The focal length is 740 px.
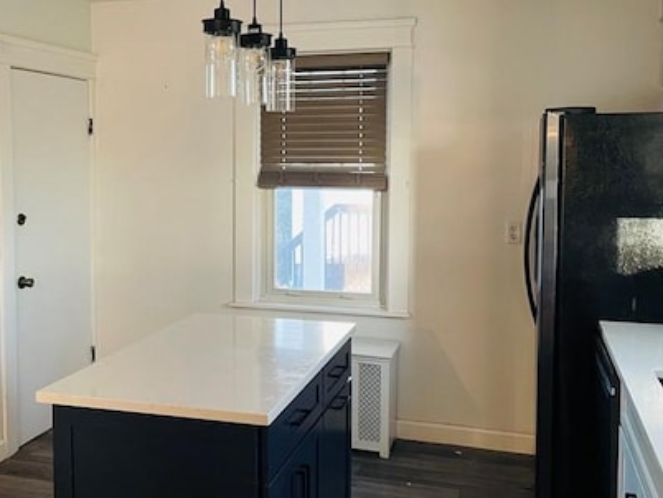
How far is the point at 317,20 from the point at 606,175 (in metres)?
1.81

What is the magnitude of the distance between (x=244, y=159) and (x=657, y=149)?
2.15 meters

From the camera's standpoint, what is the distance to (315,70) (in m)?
4.08

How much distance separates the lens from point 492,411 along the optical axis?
13.4ft

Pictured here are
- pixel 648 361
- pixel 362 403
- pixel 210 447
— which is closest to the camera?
pixel 210 447

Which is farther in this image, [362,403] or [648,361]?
[362,403]

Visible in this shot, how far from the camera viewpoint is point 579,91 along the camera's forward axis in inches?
151

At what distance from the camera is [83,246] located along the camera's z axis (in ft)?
14.3

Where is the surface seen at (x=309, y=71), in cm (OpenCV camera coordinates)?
(-13, -99, 410)

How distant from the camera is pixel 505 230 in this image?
3948 millimetres

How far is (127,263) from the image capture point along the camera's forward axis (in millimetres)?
4448

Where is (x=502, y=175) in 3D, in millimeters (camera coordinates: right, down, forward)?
(879, -384, 3920)

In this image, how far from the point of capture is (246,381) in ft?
7.19

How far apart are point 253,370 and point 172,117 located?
7.81 ft

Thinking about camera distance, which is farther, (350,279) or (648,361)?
(350,279)

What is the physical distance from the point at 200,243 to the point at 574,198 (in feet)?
7.12

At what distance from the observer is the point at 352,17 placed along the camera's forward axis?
4.00 m

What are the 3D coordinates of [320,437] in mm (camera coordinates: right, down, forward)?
(-39, 626, 2505)

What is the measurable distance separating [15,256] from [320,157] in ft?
5.65

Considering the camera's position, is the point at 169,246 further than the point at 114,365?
Yes

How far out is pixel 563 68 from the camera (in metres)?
3.82

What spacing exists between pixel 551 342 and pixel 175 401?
5.78 ft

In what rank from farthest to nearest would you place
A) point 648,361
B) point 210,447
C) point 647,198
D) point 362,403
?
point 362,403, point 647,198, point 648,361, point 210,447
